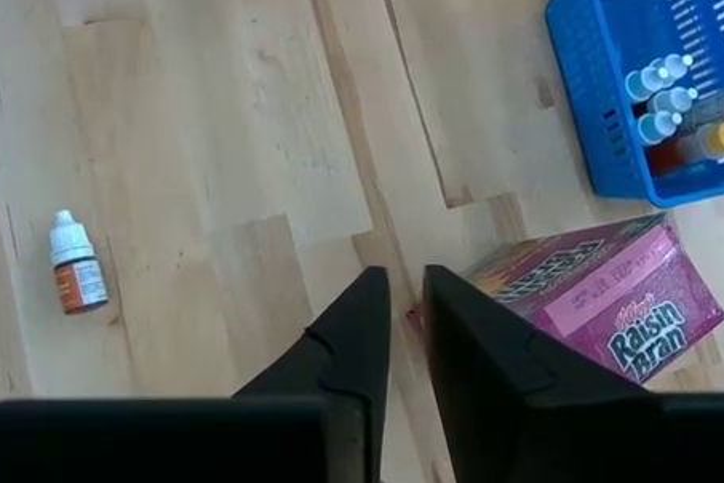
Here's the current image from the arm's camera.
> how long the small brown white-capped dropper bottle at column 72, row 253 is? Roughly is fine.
5 centimeters
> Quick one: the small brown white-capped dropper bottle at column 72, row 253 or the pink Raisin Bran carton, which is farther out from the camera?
The small brown white-capped dropper bottle
